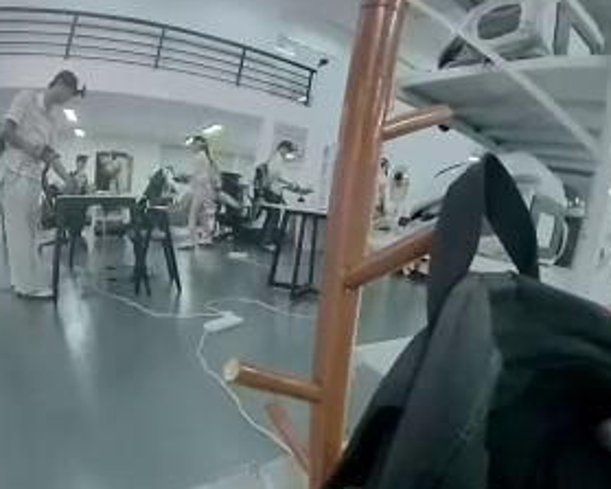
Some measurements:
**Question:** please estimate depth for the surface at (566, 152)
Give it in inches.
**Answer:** About 39.0 inches.

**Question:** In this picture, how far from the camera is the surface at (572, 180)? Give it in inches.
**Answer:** About 50.9 inches.

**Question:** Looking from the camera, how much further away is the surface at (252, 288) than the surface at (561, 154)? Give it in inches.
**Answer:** About 77.3 inches.

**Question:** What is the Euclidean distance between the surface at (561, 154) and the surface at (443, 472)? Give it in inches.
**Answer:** About 54.3 inches.

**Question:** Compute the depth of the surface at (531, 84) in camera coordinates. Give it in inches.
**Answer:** About 20.6 inches.

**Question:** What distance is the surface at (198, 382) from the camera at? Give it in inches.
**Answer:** About 55.2 inches.

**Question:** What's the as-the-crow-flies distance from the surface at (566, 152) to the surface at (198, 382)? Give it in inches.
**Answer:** About 69.6 inches.

